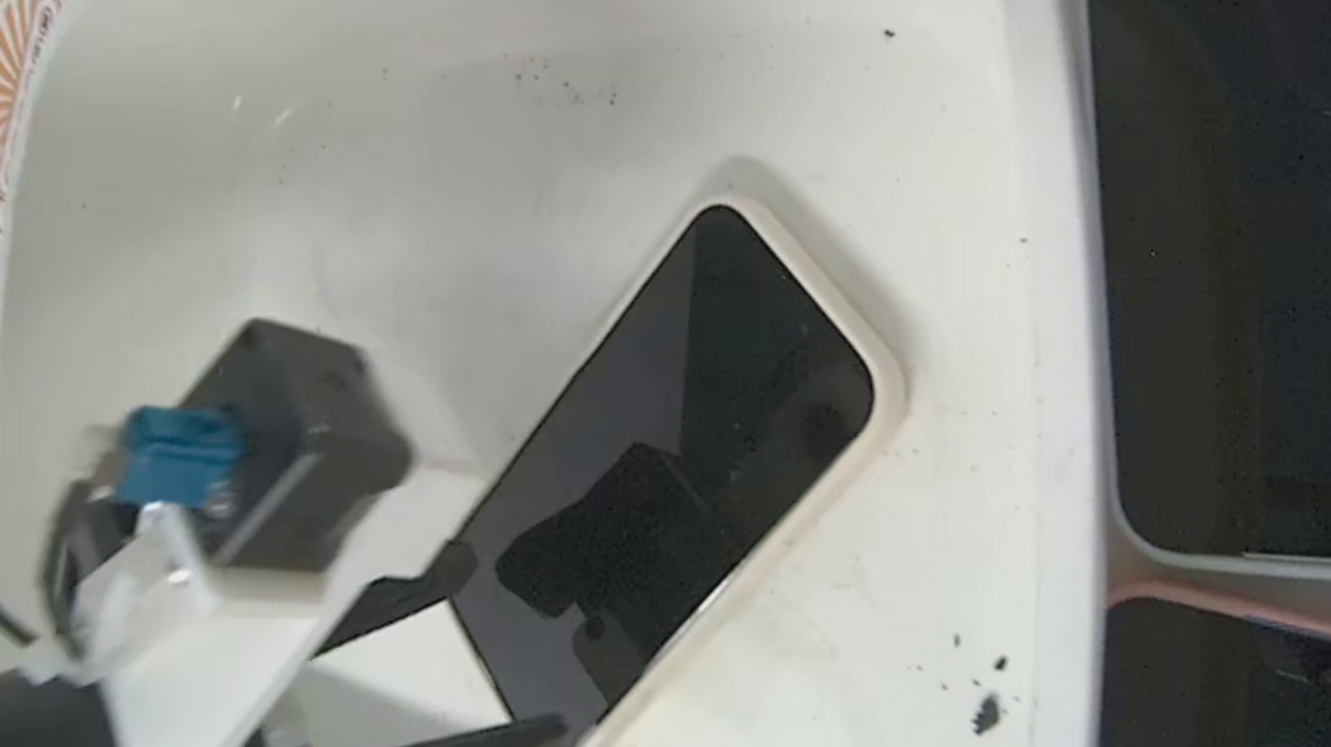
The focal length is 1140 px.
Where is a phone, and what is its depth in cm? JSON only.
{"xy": [724, 397], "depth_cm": 27.6}
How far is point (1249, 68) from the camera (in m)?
0.226
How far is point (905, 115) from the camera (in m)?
0.274
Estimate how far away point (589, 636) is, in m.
0.295
